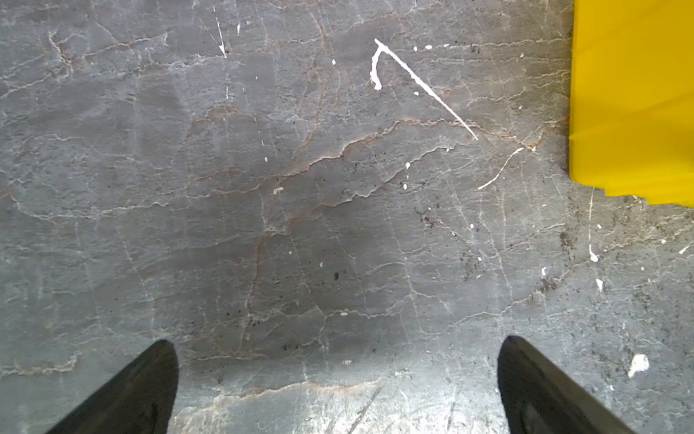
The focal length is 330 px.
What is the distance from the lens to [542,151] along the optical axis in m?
0.171

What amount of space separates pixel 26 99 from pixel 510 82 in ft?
0.757

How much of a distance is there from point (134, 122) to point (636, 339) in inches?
10.09

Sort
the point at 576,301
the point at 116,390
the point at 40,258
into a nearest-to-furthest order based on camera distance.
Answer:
the point at 116,390 < the point at 40,258 < the point at 576,301

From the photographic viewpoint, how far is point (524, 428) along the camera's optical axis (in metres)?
0.091

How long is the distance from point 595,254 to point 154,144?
0.218 m

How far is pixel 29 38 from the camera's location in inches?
5.39

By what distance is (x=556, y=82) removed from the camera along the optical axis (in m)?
0.175

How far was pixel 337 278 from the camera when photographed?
152 millimetres

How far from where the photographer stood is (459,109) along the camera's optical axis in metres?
0.165

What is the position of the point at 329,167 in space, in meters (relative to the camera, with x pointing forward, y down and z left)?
(0.154, -0.022, 0.008)

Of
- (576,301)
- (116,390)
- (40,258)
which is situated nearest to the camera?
(116,390)

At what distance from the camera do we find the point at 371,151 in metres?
0.157

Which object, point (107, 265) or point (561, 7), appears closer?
point (107, 265)

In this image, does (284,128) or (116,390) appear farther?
(284,128)

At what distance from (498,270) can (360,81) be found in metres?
0.108

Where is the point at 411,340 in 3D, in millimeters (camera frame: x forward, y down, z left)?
(155, 51, -29)

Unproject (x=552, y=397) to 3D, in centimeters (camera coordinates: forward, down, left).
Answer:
(7.8, 3.6, -4.5)

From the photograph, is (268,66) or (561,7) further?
(561,7)

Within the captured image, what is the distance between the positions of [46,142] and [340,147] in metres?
0.128

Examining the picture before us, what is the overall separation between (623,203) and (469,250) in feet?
0.295

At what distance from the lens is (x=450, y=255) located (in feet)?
0.524

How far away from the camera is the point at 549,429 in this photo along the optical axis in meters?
0.085
